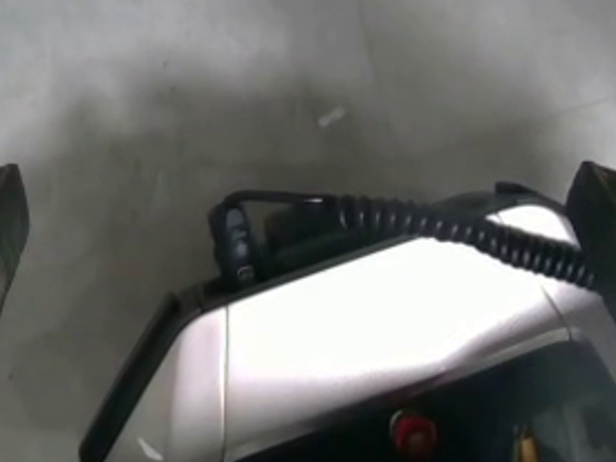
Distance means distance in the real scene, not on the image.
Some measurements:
<question>The point at [332, 182] is how far from the point at [211, 342]?</question>
<answer>11.3 inches.</answer>
<question>What distance separates the point at [404, 357] from the point at [366, 223]?</question>
<answer>3.4 inches.</answer>
<question>The point at [61, 241] closer than the point at [366, 223]? Write 1 for yes and 0 for no.</question>
<answer>0</answer>
<question>The point at [599, 140] to the point at [77, 88], how far?</question>
<answer>19.5 inches.</answer>
<question>How far does the point at [77, 88] lie from the point of view of this shot?</question>
<answer>23.8 inches.</answer>
<question>Depth to the point at [404, 357], please.</question>
<answer>17.8 inches.</answer>
<question>Compute the depth of the point at [332, 182] in camera coordinates.</question>
<answer>26.5 inches.</answer>
